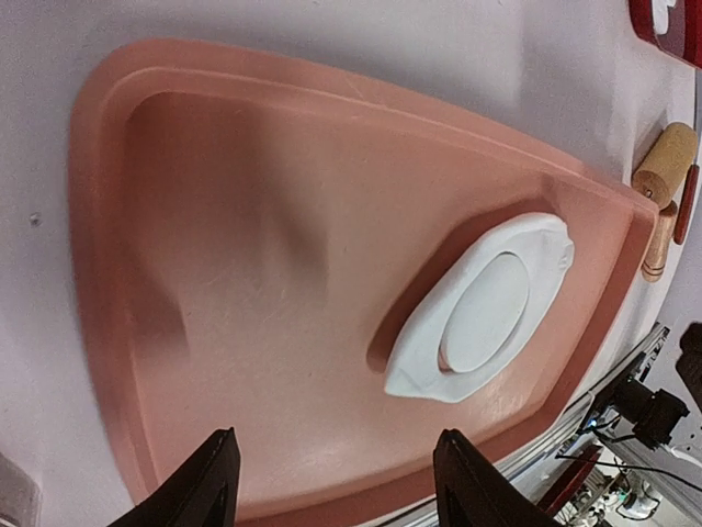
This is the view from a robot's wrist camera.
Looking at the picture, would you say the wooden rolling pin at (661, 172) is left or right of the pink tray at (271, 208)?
right
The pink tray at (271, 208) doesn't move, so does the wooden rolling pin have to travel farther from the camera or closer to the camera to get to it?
closer
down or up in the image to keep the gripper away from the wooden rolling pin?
down
